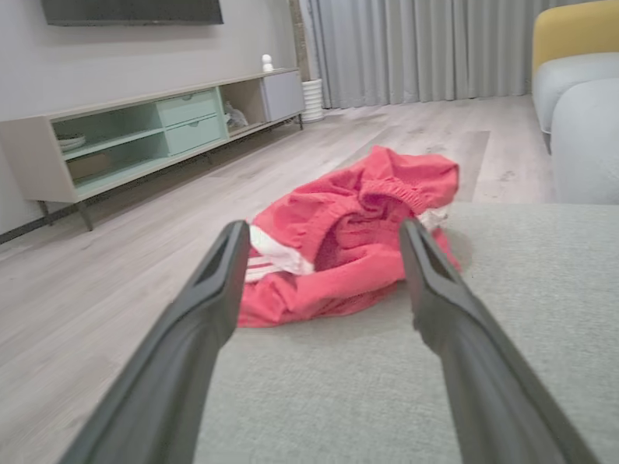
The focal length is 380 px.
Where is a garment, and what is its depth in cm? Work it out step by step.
Position in the image: (320, 237)
Opposite edges: (314, 181), (378, 301)
Apparent size = √((378 - 314)² + (301 - 181)²) = 136 px
True size ≈ 12.2 cm
Distance from the camera = focal length × true size / apparent size = 380 × 12.2 / 136 = 34.1 cm
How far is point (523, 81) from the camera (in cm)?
327.0
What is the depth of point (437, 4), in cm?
333.0
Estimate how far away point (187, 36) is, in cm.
244.3
